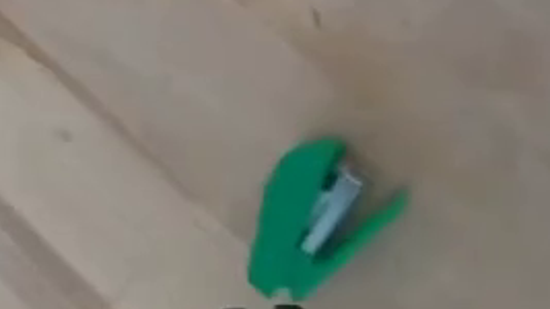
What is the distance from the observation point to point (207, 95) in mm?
174

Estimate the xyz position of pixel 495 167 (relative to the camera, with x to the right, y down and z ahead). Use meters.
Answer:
(0.048, 0.003, 0.155)

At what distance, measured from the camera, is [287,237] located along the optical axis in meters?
0.15

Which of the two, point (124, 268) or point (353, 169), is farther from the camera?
point (124, 268)

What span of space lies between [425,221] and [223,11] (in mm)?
71

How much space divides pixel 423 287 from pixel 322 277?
2.6cm

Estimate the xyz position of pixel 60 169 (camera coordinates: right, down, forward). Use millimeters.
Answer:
(-64, 5, 193)

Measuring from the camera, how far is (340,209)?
153 mm

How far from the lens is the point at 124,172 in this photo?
0.19 metres

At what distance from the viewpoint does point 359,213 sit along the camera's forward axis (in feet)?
0.54

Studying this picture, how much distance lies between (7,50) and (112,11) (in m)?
0.04

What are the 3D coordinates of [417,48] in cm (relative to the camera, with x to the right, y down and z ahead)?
(3.1, -2.3, 15.6)

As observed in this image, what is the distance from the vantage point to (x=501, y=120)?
0.15 meters

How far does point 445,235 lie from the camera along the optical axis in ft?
0.53

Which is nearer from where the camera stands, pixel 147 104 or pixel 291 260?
pixel 291 260

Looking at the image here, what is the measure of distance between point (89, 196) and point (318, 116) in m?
0.07

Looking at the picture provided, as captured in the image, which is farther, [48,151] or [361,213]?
[48,151]

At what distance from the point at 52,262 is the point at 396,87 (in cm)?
11.6

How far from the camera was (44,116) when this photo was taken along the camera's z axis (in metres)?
0.19

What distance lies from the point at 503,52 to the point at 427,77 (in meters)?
0.02

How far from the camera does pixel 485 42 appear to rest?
151mm
